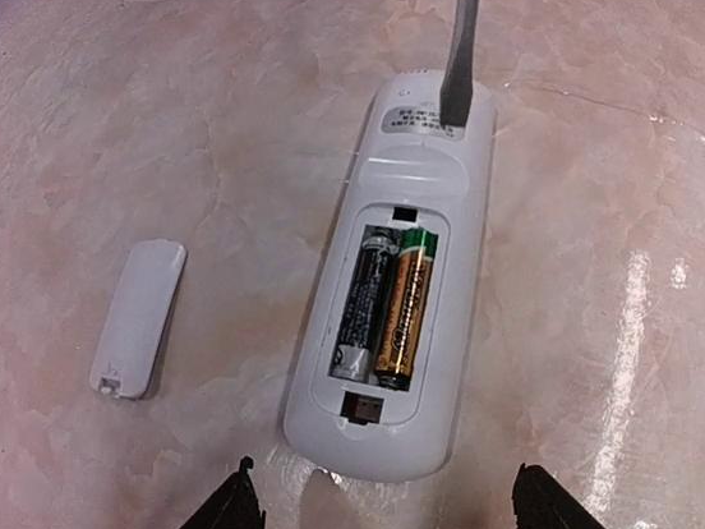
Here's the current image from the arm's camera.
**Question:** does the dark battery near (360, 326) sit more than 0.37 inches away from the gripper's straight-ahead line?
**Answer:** Yes.

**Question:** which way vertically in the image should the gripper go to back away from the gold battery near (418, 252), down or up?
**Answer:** down

